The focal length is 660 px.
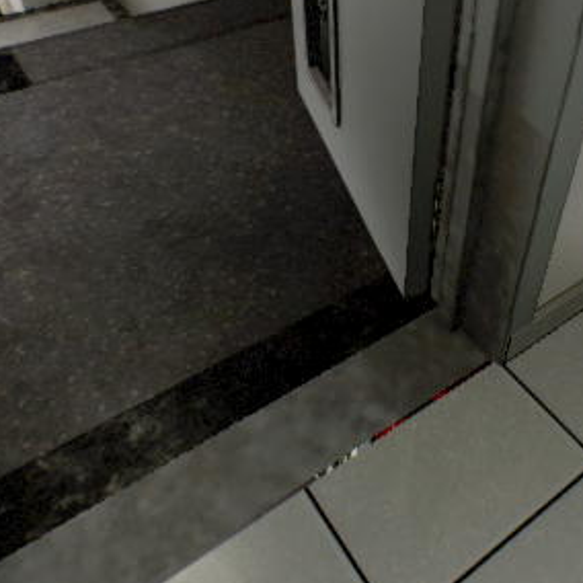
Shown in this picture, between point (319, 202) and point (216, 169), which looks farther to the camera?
point (216, 169)

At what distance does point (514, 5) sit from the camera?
917mm

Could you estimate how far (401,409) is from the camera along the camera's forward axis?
4.65ft

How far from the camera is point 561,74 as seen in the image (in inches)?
35.3

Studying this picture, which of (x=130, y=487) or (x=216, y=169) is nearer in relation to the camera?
(x=130, y=487)

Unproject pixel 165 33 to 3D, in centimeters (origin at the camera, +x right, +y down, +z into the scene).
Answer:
(-47, -99, 253)

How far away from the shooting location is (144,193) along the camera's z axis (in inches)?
75.9

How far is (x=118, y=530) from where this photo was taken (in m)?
1.33

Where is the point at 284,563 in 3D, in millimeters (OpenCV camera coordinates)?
(2, 468, 1254)

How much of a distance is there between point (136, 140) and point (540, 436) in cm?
146

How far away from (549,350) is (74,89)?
1.75m

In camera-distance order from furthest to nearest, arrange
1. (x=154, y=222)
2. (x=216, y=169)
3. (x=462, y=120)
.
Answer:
(x=216, y=169), (x=154, y=222), (x=462, y=120)

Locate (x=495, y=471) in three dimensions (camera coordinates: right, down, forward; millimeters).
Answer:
(411, 352, 1308)

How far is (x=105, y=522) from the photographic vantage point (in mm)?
1343

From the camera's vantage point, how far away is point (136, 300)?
1.68 m

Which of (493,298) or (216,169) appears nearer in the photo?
(493,298)

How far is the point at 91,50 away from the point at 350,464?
1856mm

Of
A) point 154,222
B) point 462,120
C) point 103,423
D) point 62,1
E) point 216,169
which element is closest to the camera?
point 462,120

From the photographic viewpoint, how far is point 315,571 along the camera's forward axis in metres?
1.24

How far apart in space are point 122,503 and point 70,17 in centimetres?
605

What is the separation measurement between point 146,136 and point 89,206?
327 mm

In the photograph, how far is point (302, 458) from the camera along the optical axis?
1374mm

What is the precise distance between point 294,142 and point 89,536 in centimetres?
119
